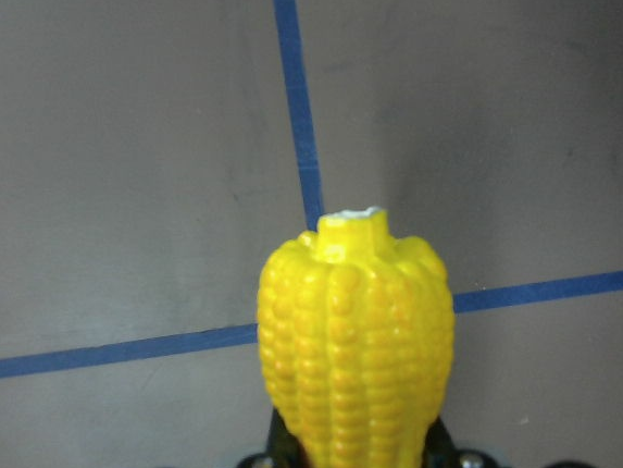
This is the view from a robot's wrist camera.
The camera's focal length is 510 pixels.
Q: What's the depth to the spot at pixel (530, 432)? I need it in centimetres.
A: About 26.3 centimetres
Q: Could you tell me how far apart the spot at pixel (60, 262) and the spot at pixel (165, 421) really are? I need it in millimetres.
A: About 96 millimetres
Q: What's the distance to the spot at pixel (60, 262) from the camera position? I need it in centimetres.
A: About 24.7 centimetres
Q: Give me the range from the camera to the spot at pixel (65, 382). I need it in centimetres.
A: About 25.6 centimetres
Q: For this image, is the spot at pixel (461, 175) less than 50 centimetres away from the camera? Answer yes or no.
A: Yes
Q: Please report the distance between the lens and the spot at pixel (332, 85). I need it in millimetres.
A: About 235 millimetres
